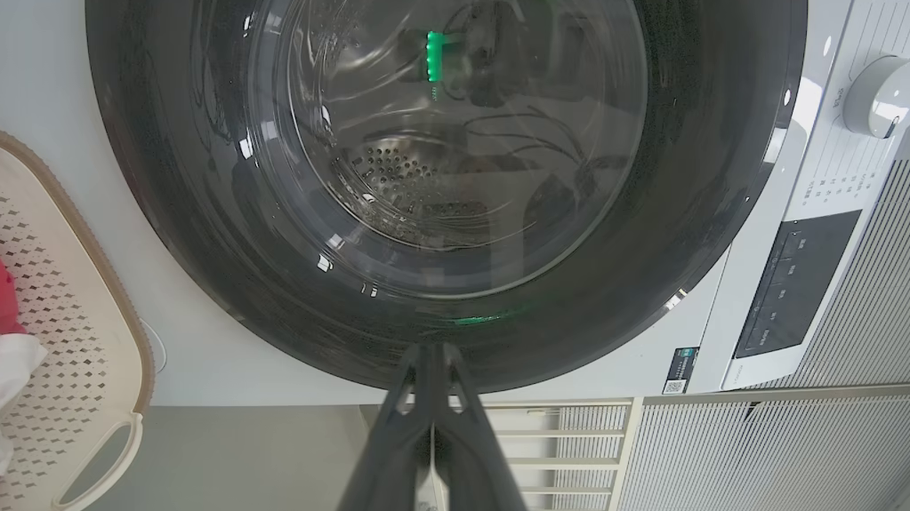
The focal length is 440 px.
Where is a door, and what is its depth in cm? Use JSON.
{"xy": [447, 152], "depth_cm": 36.8}
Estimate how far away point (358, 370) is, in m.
0.40
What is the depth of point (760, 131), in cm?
26.9
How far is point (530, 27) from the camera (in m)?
0.32
